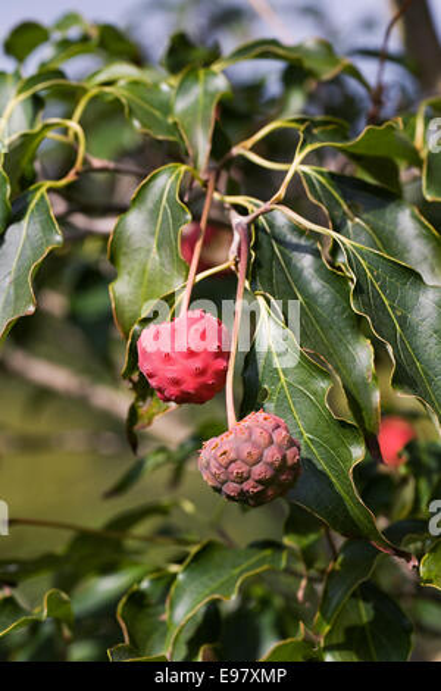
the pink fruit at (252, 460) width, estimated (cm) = 2.1
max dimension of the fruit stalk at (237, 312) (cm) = 4.7
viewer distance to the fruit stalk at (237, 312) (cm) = 25.7
